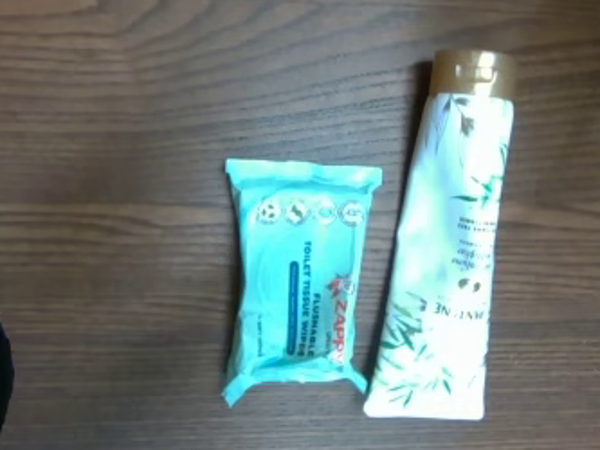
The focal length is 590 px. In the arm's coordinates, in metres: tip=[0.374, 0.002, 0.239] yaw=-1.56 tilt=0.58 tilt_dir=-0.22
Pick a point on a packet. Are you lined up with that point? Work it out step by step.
Packet: at (301, 200)
Spot straight below the gripper: (241, 253)
Offset right in the image ≈ 0.032 m
Offset up in the image ≈ 0.029 m
Image right, in the arm's axes = (cos(yaw), sin(yaw)) = (cos(-1.56), sin(-1.56)) = (0.011, -1.000)
Image up, in the arm's axes = (-sin(yaw), cos(yaw)) = (1.000, 0.011)
Move = offset right · image right + offset up · image up = 0.032 · (0.011, -1.000) + 0.029 · (1.000, 0.011) = (0.029, -0.032) m
New position = tip + move = (0.374, 0.002) + (0.029, -0.032) = (0.403, -0.030) m
Length of the move = √(0.029² + (-0.032)²) = 0.043 m
Lined up (within 0.02 m)? 0.043 ≥ 0.02, so no
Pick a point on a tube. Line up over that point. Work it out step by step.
Tube: at (435, 335)
Spot straight below the gripper: (241, 253)
Offset right in the image ≈ 0.105 m
Offset up in the image ≈ -0.043 m
Image right, in the arm's axes = (cos(yaw), sin(yaw)) = (cos(-1.56), sin(-1.56)) = (0.011, -1.000)
Image up, in the arm's axes = (-sin(yaw), cos(yaw)) = (1.000, 0.011)
Move = offset right · image right + offset up · image up = 0.105 · (0.011, -1.000) + (-0.043) · (1.000, 0.011) = (-0.042, -0.105) m
New position = tip + move = (0.374, 0.002) + (-0.042, -0.105) = (0.332, -0.103) m
Length of the move = √((-0.042)² + (-0.105)²) = 0.113 m
Lined up to begin with (within 0.02 m)? 0.113 ≥ 0.02, so no
